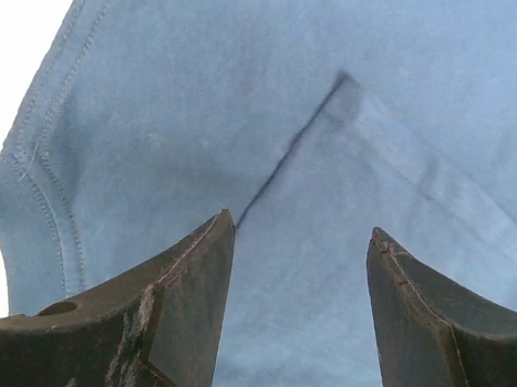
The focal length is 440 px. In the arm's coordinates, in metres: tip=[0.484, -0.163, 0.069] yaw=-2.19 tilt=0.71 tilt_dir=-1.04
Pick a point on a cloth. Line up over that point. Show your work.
Cloth: pixel (438, 77)
Where the gripper would land: (263, 201)
Gap right in the image ≈ 0.086 m
Gap up in the image ≈ 0.054 m
Image right, in the arm's axes = (cos(yaw), sin(yaw)) = (cos(-2.19), sin(-2.19)) = (-0.580, -0.814)
Image up, in the arm's axes = (-sin(yaw), cos(yaw)) = (0.814, -0.580)
Move = gap right × image right + gap up × image up = 0.086 × (-0.580, -0.814) + 0.054 × (0.814, -0.580) = (-0.006, -0.101) m
Goal = tip + move = (0.484, -0.163) + (-0.006, -0.101) = (0.478, -0.264) m
Distance to move = √((-0.006)² + (-0.101)²) = 0.101 m
Already lined up (within 0.02 m)? 0.101 ≥ 0.02, so no
